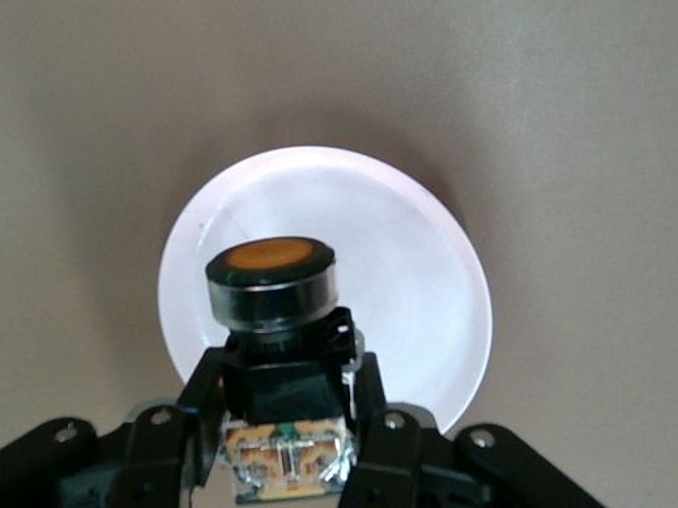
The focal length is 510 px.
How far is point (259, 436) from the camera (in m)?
0.135
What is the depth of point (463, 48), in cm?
25.1
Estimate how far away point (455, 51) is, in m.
0.252
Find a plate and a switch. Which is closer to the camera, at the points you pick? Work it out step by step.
Plate: pixel (429, 274), depth ≈ 26.8 cm
Switch: pixel (273, 274), depth ≈ 12.7 cm
Compare the depths: 12.7 < 26.8
Closer to the camera: switch
